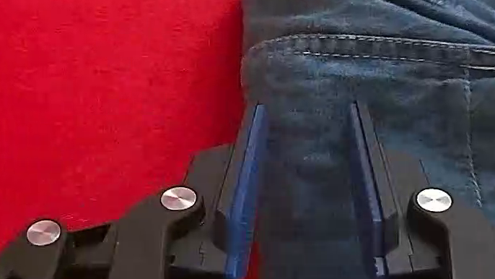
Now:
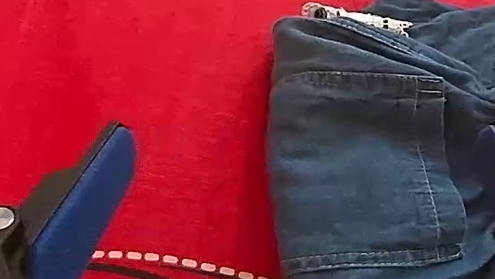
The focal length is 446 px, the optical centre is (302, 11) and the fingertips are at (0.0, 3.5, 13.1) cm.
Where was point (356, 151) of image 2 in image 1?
[383, 157]
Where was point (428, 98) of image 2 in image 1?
[485, 77]
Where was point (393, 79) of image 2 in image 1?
[434, 48]
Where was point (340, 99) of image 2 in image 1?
[357, 77]
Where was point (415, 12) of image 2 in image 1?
out of view
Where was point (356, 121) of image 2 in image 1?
[382, 110]
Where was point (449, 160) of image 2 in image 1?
out of view
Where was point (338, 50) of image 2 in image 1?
[347, 1]
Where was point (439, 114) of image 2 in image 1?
out of view
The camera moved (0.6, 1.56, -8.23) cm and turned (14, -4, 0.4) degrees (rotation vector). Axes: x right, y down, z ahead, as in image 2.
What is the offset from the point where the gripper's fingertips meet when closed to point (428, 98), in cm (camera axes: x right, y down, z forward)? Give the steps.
Same point in image 1: (485, 77)
Lens distortion: noticeable, but triangulation still works here
Without the rotation = (485, 77) rotated by (-14, 4, -0.4) degrees = (538, 198)
Parallax in x = 538 - 428 = 110 px
Pixels from centre = 538 - 302 = 236 px
Depth = (focal length × move right - pixels from centre × move ahead) / parallax = (446 × 0.6 - 236 × (-8.23)) / 110 = (267.6 - (-1942.28)) / 110 = 2209.88 / 110 = 20.1 cm
Right of the camera ≈ 5.9 cm
Down from the camera ≈ 4.1 cm
Offset = (right, down, depth) - fingertips = (5.9, 4.1, 20.1) - (0.0, 3.5, 13.1) = (5.9, 0.6, 7.0) cm
If I closed now, would that point be between the fingertips? no
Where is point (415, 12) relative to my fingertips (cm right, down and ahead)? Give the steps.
Same point in image 1: out of view, so can't triangulate
Depth ≈ 29.8 cm
Right of the camera ≈ 7.7 cm
Down from the camera ≈ 0.1 cm
Offset = (right, down, depth) - fingertips = (7.7, 0.1, 29.8) - (0.0, 3.5, 13.1) = (7.7, -3.4, 16.7) cm
If I closed now, would that point be between the fingertips? no
